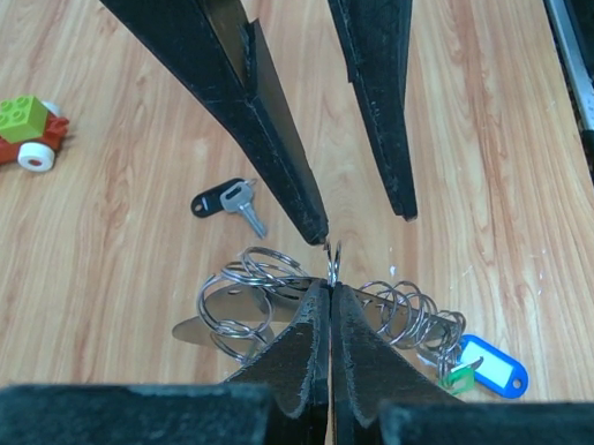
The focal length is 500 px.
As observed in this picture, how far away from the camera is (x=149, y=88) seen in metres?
0.487

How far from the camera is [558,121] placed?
1.146 ft

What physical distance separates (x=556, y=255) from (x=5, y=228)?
1.457ft

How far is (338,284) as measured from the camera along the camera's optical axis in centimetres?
14.5

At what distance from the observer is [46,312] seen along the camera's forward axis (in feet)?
1.303

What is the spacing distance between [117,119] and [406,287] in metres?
0.317

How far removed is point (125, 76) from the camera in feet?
1.660

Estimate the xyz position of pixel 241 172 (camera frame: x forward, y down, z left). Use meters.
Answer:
(0.408, -0.040, 0.044)

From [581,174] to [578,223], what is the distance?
0.123ft

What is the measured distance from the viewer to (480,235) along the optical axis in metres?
0.326

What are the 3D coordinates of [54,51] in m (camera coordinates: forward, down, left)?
(0.558, -0.183, 0.258)

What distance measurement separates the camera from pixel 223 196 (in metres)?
0.395

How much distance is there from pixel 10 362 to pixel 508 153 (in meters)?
0.398

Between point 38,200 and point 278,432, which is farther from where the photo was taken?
point 38,200

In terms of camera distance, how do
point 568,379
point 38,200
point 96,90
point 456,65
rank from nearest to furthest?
1. point 568,379
2. point 456,65
3. point 38,200
4. point 96,90

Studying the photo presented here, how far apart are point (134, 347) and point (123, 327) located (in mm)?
19

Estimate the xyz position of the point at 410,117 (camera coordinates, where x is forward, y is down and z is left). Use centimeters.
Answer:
(38.8, -8.3, -8.9)

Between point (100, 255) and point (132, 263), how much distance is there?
0.032 metres

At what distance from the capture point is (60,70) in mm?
538

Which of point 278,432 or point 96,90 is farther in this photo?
point 96,90

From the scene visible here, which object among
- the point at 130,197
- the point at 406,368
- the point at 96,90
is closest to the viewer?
the point at 406,368

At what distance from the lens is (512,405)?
0.108 ft

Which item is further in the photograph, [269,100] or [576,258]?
[576,258]
